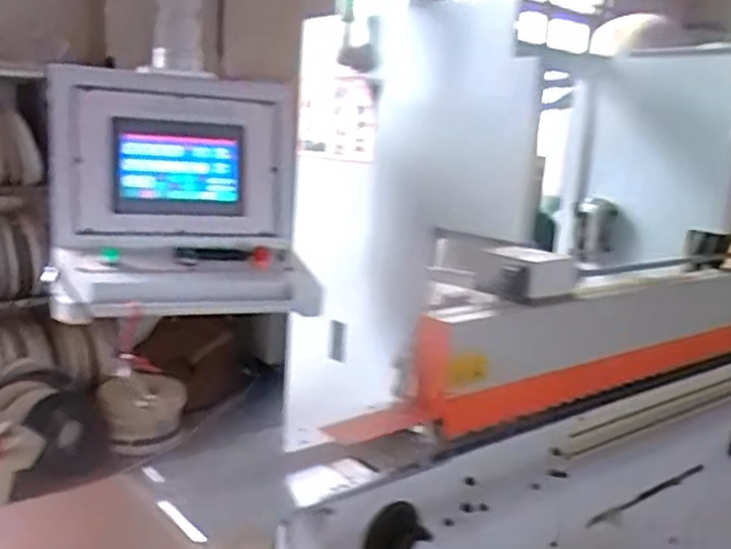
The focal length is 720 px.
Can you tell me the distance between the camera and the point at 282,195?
154.9 cm

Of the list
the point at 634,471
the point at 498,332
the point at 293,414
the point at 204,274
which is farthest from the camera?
the point at 293,414

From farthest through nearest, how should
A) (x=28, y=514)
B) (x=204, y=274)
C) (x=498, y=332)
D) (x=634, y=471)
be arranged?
1. (x=634, y=471)
2. (x=498, y=332)
3. (x=204, y=274)
4. (x=28, y=514)

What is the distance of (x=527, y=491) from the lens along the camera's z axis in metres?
1.476

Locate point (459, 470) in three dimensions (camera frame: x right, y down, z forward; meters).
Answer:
(0.173, 0.362, 1.334)

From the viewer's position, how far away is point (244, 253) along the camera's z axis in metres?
1.399

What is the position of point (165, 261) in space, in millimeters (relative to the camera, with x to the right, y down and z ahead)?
(-376, -25, 1345)

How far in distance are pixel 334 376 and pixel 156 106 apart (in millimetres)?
870

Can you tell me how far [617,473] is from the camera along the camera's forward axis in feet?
5.621

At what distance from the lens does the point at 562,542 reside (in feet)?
5.246

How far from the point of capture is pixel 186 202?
1435 mm

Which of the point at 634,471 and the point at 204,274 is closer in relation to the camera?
the point at 204,274

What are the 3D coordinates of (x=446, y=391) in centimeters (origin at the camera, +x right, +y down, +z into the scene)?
(14.6, 21.1, 130.7)

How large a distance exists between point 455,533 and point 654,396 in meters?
0.699

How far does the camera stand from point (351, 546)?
1.211 meters

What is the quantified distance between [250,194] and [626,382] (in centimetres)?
96.6

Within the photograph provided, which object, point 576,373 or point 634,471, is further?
point 634,471

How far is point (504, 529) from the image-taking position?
1.459 m

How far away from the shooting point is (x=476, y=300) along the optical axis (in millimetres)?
1512

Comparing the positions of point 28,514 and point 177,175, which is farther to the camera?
point 177,175

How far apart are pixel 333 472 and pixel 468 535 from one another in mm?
376

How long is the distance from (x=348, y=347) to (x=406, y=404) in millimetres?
509

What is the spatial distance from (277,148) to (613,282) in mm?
814
